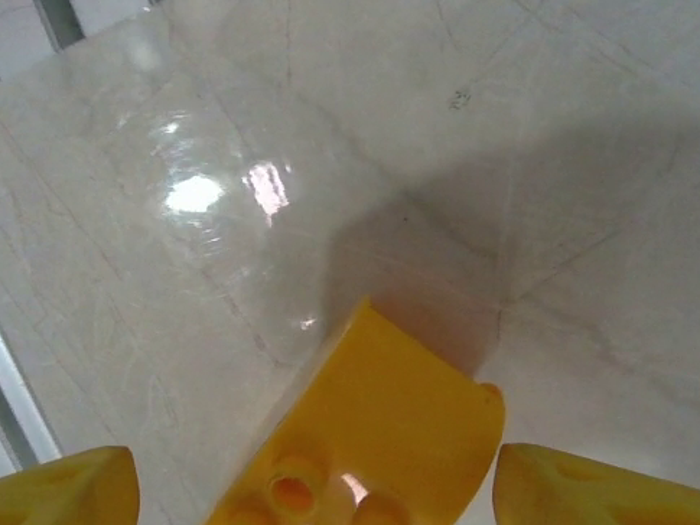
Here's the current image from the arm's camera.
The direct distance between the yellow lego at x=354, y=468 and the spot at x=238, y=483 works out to 21 millimeters.
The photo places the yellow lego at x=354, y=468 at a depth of 91 millimeters.
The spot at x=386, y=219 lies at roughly 116 millimeters from the camera.
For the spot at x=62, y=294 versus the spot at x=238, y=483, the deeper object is the spot at x=62, y=294.
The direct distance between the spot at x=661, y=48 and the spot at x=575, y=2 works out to 16 millimeters.
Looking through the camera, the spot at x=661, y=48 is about 98 millimeters away.
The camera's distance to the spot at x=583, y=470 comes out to 81 millimeters.
